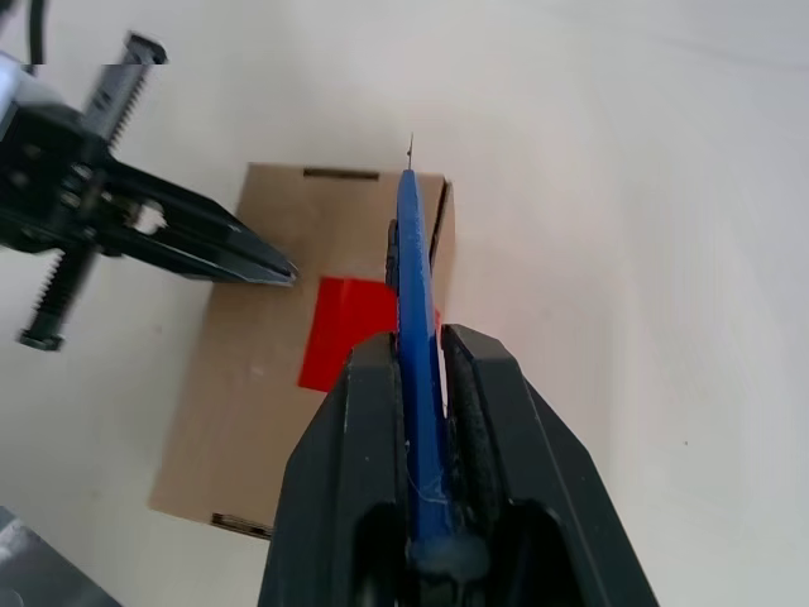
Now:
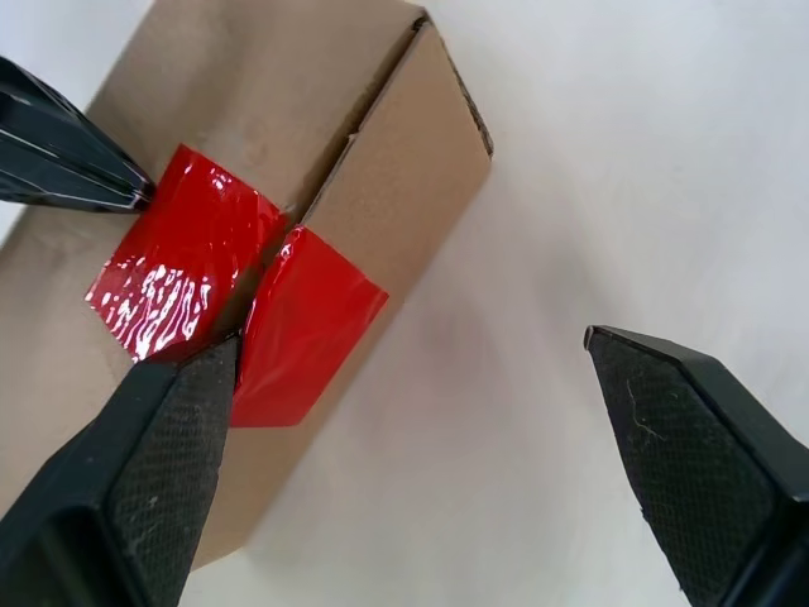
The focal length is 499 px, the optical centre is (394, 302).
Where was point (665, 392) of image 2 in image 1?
on the gripper
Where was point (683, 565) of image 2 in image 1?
on the gripper
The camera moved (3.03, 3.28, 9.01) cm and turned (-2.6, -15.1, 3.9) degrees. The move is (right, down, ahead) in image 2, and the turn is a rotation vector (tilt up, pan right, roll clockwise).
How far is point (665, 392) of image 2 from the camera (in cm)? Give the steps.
Match in image 1: it moves with the camera, so can't triangulate
Depth ≈ 7.4 cm
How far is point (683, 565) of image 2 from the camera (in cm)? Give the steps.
Match in image 1: it moves with the camera, so can't triangulate
Depth ≈ 7.0 cm
